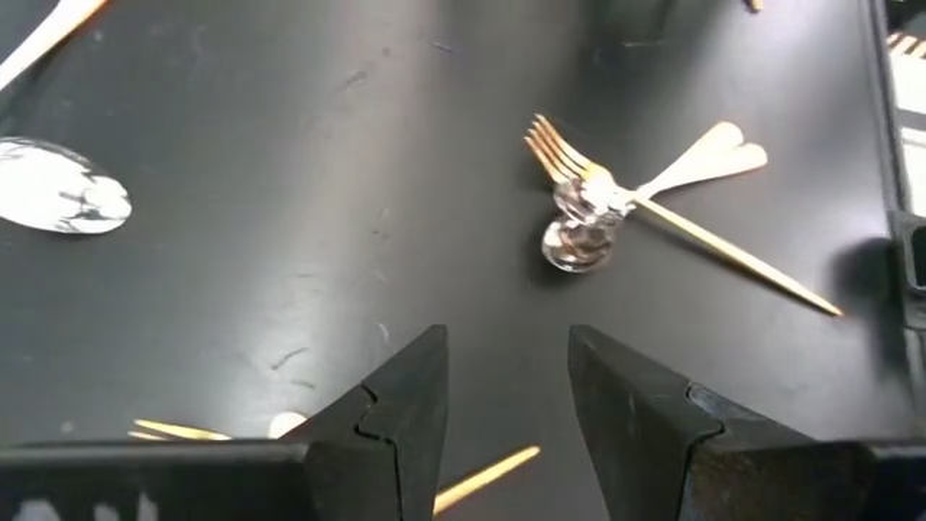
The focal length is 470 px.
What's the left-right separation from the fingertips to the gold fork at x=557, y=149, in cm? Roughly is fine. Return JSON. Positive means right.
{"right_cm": 4}
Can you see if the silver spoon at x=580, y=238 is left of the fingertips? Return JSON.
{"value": false}
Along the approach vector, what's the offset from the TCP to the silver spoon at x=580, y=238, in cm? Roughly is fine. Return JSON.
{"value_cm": 14}
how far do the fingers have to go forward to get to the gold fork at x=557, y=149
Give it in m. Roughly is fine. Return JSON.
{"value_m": 0.19}
